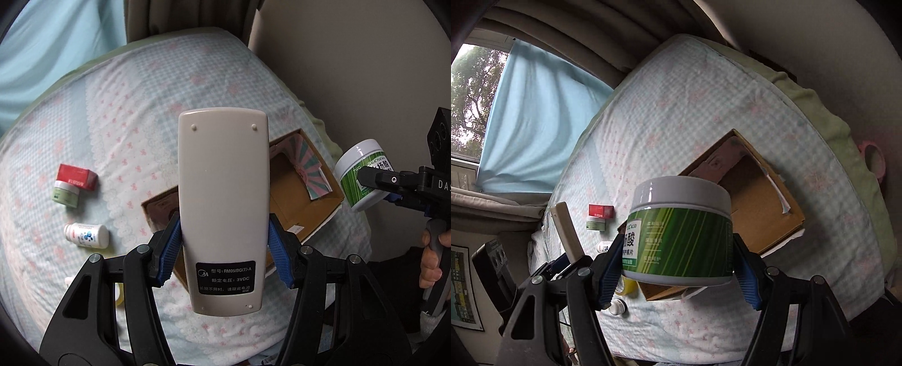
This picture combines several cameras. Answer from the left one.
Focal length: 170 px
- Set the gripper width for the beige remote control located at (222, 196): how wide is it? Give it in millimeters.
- approx. 54 mm
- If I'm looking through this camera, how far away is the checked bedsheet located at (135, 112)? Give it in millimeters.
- approx. 368 mm
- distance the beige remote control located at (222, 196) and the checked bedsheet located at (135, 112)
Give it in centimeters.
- approx. 38.2 cm
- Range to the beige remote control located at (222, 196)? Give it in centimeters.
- approx. 9.9 cm
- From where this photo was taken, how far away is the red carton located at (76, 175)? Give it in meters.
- approx. 0.266 m
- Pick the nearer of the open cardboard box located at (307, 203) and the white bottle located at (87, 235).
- the white bottle
